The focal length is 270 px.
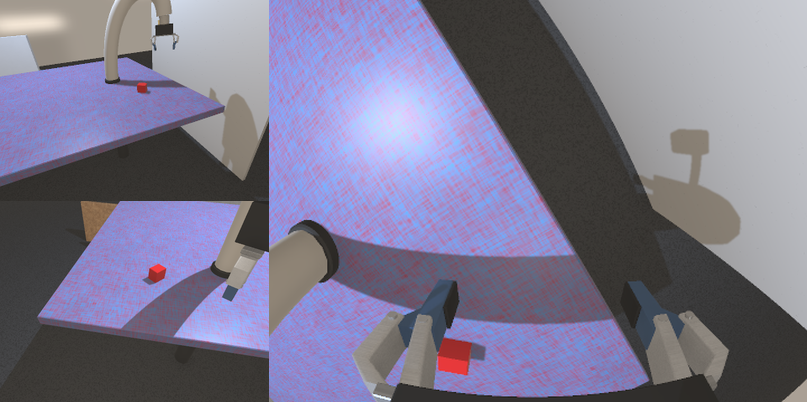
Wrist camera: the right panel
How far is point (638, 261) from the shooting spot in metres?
1.017

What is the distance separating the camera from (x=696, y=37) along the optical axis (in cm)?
28.1

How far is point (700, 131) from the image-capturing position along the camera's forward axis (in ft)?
1.350

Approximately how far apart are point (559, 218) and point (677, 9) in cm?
75.2

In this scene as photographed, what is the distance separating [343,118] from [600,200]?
0.822 metres

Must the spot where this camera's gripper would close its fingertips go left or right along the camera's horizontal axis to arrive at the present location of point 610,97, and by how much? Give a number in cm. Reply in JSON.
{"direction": "right", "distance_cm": 21.3}

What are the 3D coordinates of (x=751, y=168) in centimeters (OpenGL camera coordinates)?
(32.2, 4.9, -32.1)

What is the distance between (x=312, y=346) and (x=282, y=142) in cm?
38.5

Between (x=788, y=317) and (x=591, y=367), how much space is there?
7.002ft

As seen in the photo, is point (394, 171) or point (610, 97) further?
point (610, 97)

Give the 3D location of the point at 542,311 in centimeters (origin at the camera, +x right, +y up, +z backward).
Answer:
(0.6, -14.2, -33.2)

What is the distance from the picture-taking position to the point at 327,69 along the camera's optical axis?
22.8 centimetres

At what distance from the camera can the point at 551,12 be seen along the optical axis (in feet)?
2.334

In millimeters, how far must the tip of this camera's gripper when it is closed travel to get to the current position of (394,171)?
222

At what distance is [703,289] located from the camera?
1.099m

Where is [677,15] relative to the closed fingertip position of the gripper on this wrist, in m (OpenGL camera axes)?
(0.195, 0.309, -0.145)

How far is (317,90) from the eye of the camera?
0.233m

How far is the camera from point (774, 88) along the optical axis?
0.673ft

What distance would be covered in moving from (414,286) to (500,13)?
838 mm

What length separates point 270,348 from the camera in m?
0.349

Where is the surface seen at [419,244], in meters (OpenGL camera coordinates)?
(-0.138, -0.052, -0.296)

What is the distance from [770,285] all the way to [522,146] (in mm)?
781
